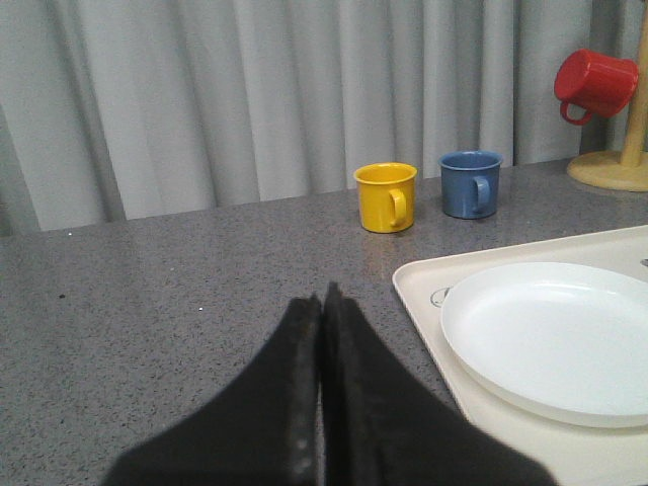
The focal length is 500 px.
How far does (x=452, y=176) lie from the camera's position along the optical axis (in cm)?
62.1

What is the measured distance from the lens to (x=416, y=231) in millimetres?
610

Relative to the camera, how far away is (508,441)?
12.12 inches

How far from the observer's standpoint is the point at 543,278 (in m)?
0.458

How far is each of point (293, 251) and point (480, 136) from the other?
1.309 feet

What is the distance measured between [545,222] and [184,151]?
0.494 metres

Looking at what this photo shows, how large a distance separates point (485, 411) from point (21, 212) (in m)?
0.701

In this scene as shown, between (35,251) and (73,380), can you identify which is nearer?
(73,380)

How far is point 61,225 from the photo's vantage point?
0.733m

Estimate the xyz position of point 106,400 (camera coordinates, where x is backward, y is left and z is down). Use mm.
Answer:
(-381, 166, 137)

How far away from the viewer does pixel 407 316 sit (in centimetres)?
44.4

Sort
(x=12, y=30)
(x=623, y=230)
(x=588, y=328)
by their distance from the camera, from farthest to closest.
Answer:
1. (x=12, y=30)
2. (x=623, y=230)
3. (x=588, y=328)

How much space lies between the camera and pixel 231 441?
2.45 inches

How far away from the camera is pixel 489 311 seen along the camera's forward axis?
43.4 cm

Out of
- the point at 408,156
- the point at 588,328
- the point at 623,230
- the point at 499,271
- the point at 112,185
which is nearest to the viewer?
the point at 588,328

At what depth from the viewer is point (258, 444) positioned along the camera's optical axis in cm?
6.1

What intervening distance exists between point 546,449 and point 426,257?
0.864 ft

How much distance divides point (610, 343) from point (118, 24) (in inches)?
25.67

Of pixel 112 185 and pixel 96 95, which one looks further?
pixel 112 185

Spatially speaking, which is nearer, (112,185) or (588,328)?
(588,328)

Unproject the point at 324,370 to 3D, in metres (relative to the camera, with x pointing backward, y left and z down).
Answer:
(-0.109, 0.000, 0.033)

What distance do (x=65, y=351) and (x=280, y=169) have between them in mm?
406

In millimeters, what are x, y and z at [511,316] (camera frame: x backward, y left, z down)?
(-425, -159, 82)
